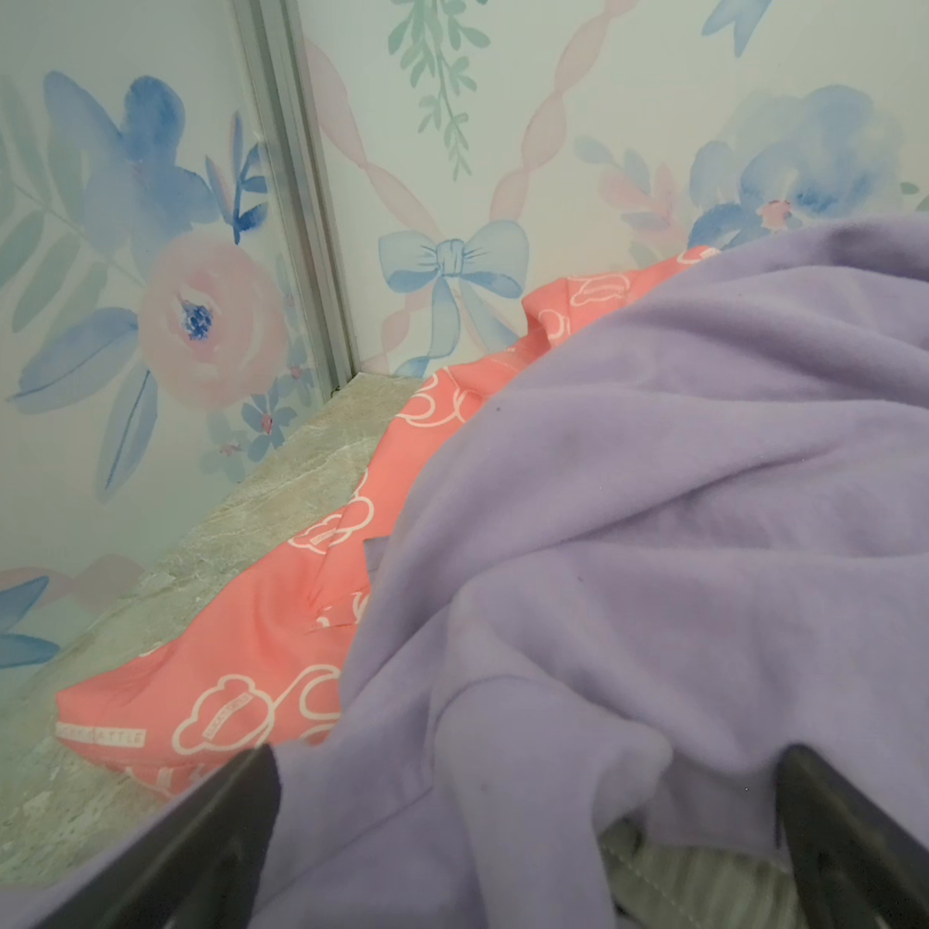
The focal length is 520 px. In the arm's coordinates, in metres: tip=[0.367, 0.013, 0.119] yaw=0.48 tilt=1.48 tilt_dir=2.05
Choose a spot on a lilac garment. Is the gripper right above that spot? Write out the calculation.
Lilac garment: pixel (875, 505)
Spot straight below the gripper: (521, 776)
Offset right in the picture ≈ 0.082 m
Offset up in the picture ≈ 0.044 m
Picture right, in the arm's axes = (cos(yaw), sin(yaw)) = (cos(0.48), sin(0.48)) = (0.887, 0.462)
Picture up, in the arm's axes = (-sin(yaw), cos(yaw)) = (-0.462, 0.887)
Move = offset right × picture right + offset up × picture up = 0.082 × (0.887, 0.462) + 0.044 × (-0.462, 0.887) = (0.052, 0.077) m
Goal = tip + move = (0.367, 0.013) + (0.052, 0.077) = (0.419, 0.090) m
Length of the move = √(0.052² + 0.077²) = 0.093 m
Lined up (within 0.02 m)? 0.093 ≥ 0.02, so no
